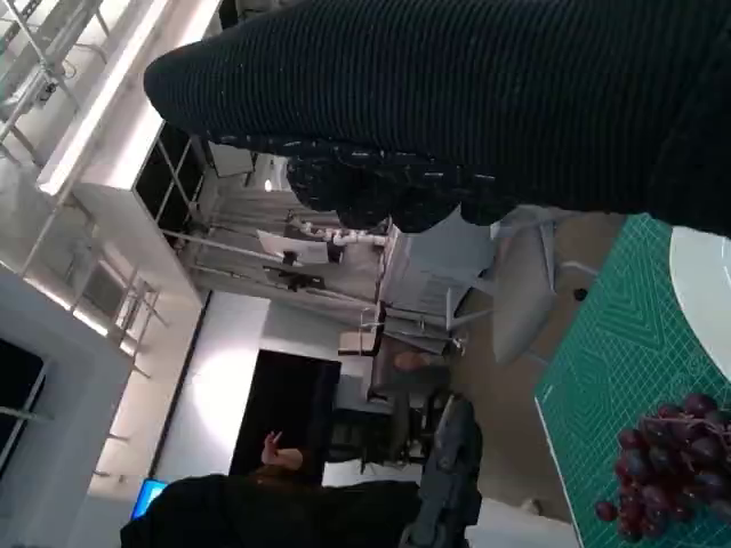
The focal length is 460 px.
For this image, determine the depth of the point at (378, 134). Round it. Maybe 7 cm.
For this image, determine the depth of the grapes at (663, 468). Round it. Maybe 34 cm.
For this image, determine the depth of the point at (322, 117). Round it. Maybe 8 cm.
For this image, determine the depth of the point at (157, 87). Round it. Maybe 9 cm.
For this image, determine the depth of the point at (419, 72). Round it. Maybe 7 cm.
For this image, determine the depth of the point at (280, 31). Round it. Maybe 8 cm.
